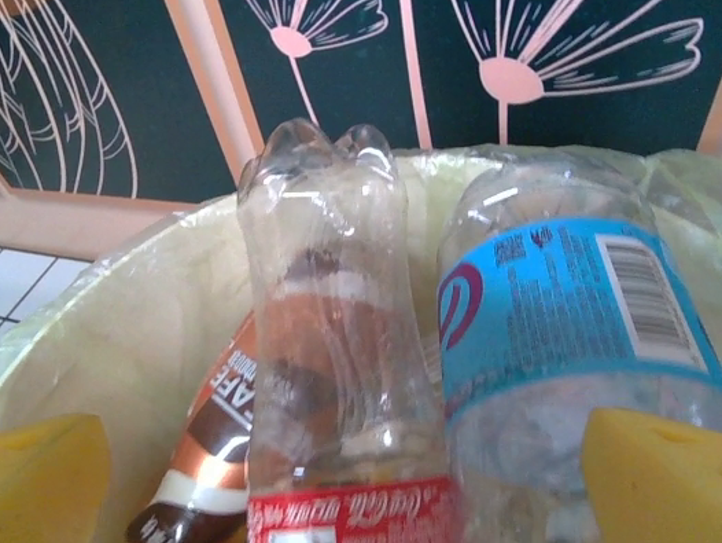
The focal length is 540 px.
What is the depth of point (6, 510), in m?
0.067
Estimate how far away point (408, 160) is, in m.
0.221
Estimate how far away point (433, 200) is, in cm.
20.8
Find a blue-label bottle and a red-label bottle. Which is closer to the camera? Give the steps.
Blue-label bottle: pixel (566, 318), depth ≈ 12.7 cm
Red-label bottle: pixel (325, 345), depth ≈ 16.1 cm
Compare the depths: 12.7 < 16.1
Closer to the camera: blue-label bottle
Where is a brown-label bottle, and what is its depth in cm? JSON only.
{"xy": [202, 455], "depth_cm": 20.2}
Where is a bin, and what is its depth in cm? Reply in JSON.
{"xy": [99, 331], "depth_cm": 20.3}
